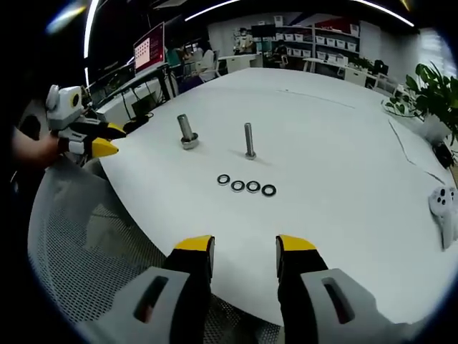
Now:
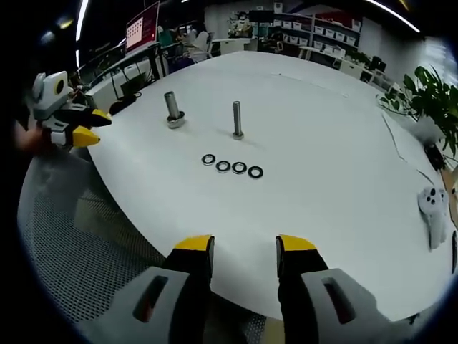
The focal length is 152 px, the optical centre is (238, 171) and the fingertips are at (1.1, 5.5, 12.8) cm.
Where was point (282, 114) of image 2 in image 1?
[292, 131]
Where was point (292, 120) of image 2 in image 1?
[302, 136]
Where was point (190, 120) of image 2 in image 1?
[204, 141]
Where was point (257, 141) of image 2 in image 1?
[269, 160]
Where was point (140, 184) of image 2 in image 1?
[156, 201]
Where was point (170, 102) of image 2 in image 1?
[183, 125]
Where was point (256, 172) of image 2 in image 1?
[269, 190]
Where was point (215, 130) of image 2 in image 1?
[228, 150]
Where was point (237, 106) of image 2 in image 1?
[249, 127]
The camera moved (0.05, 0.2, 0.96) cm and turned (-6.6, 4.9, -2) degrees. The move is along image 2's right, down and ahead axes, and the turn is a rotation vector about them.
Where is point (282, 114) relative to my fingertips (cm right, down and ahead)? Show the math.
Match in image 1: (292, 131)
Lens distortion: small
With the camera's turn undone = (292, 131) rotated by (6.6, -4.9, 2) degrees = (281, 115)
Disparity in x = 281 - 282 = -1 px, too small to triangulate
Depth by eye ≈ 27.5 cm
Right of the camera ≈ 8.6 cm
Down from the camera ≈ -11.2 cm
Offset = (right, down, depth) - fingertips = (8.6, -11.2, 27.5) - (1.1, 5.5, 12.8) = (7.5, -16.7, 14.7) cm
Between the fingers? no
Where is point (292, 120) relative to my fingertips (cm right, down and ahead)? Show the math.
Match in image 1: (302, 136)
Lens distortion: small
With the camera's turn undone = (302, 136) rotated by (6.6, -4.9, 2) degrees = (290, 121)
Disparity in x = 290 - 292 = -2 px, too small to triangulate
Depth by eye ≈ 26.2 cm
Right of the camera ≈ 10.2 cm
Down from the camera ≈ -9.6 cm
Offset = (right, down, depth) - fingertips = (10.2, -9.6, 26.2) - (1.1, 5.5, 12.8) = (9.1, -15.1, 13.4) cm
Between the fingers? no
